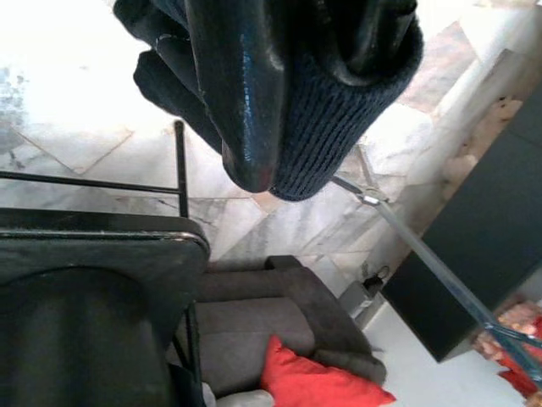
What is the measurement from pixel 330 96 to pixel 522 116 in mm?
1207

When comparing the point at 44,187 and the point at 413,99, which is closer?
the point at 44,187

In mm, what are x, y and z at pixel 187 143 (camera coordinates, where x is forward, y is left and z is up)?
(859, 211, 170)

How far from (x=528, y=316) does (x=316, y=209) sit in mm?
764

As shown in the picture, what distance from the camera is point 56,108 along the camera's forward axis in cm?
69.2

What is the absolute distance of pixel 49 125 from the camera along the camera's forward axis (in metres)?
0.70

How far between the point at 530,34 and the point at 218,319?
1.38m

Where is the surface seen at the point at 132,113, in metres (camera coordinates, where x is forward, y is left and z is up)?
(0.760, 0.311, 0.220)

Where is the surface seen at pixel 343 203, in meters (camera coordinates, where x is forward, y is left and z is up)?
(1.279, -0.275, 0.025)

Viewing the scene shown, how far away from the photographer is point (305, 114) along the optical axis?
0.212 ft

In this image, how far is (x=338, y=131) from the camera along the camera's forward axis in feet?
0.22

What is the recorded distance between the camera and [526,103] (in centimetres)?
98.0

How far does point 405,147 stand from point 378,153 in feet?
0.41

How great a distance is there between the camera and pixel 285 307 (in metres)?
1.04

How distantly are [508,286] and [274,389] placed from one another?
74.8cm

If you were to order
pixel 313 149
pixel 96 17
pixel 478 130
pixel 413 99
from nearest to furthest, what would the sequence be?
pixel 313 149 < pixel 96 17 < pixel 413 99 < pixel 478 130

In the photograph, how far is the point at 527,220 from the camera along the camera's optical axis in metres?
0.96

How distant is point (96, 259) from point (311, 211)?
0.85 metres

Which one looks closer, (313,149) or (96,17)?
(313,149)

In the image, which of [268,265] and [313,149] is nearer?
[313,149]

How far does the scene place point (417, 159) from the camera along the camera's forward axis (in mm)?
1306

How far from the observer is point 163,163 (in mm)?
864

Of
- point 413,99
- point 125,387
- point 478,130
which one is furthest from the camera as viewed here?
point 478,130
